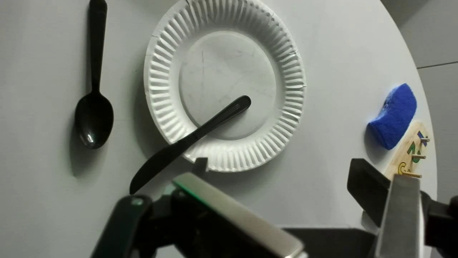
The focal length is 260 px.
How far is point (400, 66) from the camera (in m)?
0.475
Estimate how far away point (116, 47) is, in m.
0.284
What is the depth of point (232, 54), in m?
0.337
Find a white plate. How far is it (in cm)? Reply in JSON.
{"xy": [229, 64], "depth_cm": 33.7}
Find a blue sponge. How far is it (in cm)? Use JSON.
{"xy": [393, 116], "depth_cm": 45.1}
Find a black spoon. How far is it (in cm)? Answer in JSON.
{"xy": [94, 118], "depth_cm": 26.8}
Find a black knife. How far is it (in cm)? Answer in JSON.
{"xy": [197, 136], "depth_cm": 31.1}
